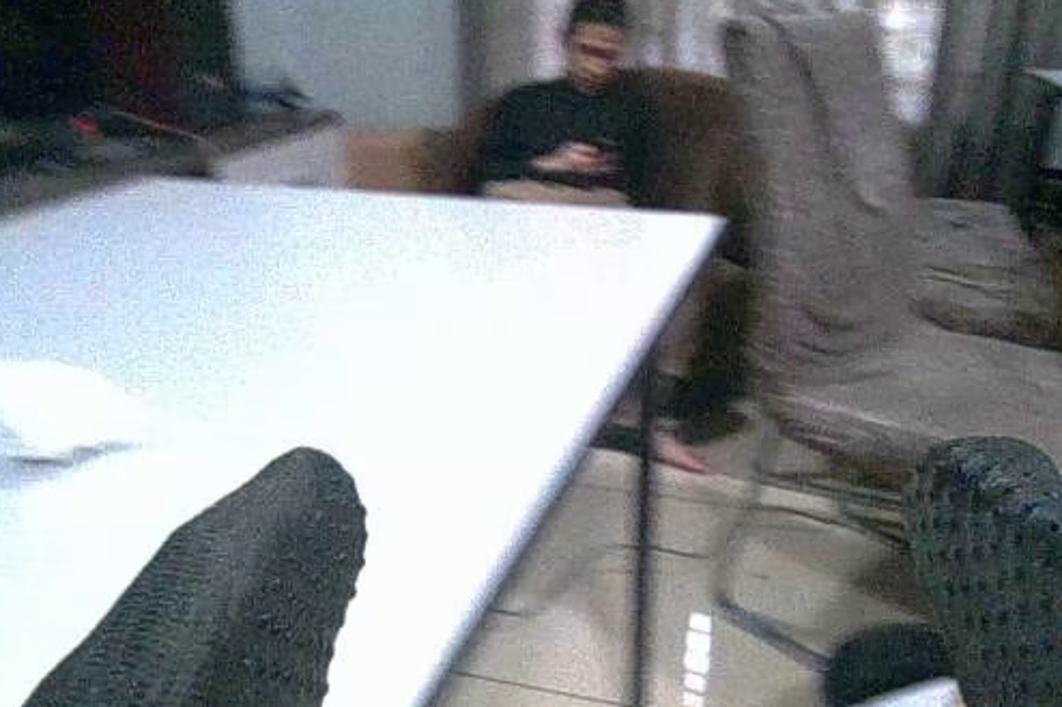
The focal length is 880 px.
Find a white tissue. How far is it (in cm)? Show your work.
Position in the image: (61, 411)
Opposite edges: (61, 364), (61, 460)
Size in pixels = 460 - 364 = 96 px
Physical size ≈ 5.1 cm
Distance = focal length · physical size / size in pixels = 880 · 5.1 / 96 = 46.8 cm
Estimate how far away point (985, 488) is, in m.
0.089
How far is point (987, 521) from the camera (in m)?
0.087
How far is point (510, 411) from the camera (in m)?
0.497
